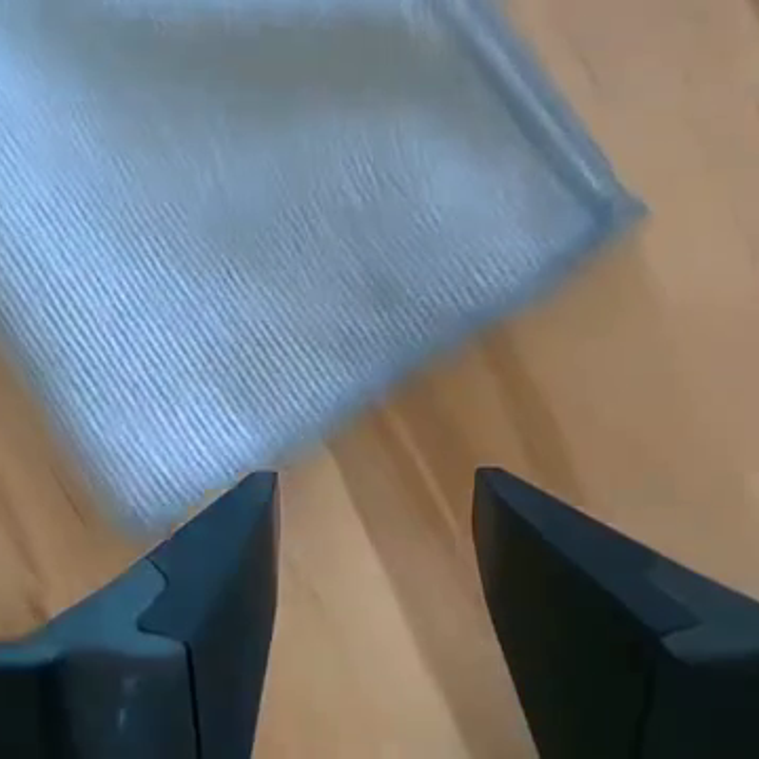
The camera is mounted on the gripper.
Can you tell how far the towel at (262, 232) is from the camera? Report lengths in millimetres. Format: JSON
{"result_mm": 172}
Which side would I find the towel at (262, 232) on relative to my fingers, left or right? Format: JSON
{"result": "left"}
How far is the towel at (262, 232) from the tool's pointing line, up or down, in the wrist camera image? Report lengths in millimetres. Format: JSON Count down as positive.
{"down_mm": -31}
